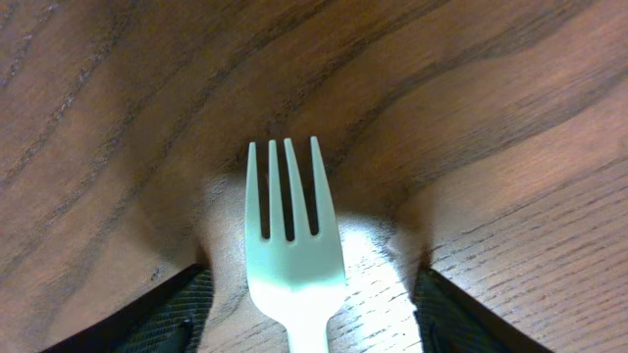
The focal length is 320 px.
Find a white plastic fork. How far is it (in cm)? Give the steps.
Position in the image: (295, 269)
Endpoints: (246, 250), (340, 243)
Apparent size = sqrt((340 - 246)^2 + (250 - 243)^2) = 94 px
Real size: about 2.4 cm
Distance = focal length * real size / apparent size = 320 * 2.4 / 94 = 8.2 cm
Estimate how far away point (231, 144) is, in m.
0.080
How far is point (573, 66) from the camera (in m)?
0.072
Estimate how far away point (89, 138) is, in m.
0.080
